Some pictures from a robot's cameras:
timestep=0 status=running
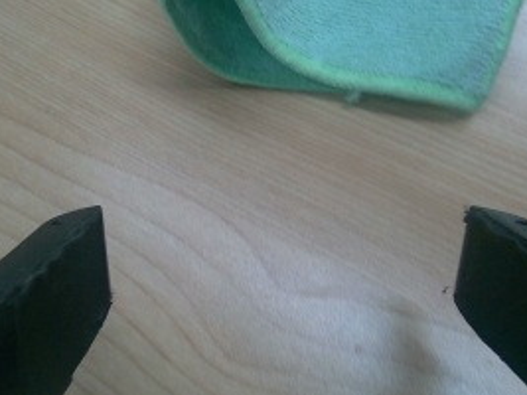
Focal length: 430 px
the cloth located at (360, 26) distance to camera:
16.3 cm
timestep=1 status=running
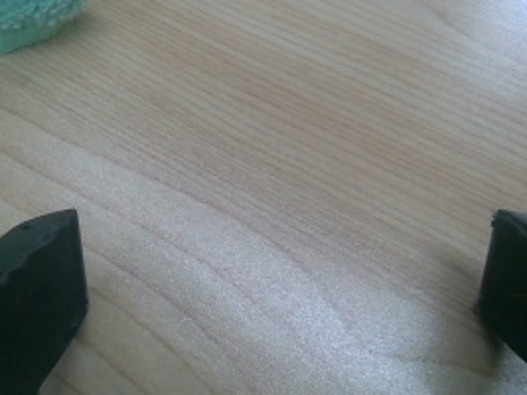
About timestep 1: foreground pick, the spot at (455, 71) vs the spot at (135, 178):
the spot at (135, 178)
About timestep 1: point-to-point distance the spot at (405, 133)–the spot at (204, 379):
8.3 cm
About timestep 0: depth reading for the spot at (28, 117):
17.0 cm
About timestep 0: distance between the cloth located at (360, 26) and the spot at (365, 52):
1.1 cm
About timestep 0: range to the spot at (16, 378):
6.2 cm
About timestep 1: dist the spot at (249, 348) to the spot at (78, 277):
3.9 cm
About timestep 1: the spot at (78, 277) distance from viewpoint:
8.0 cm
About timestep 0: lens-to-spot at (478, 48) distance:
15.2 cm
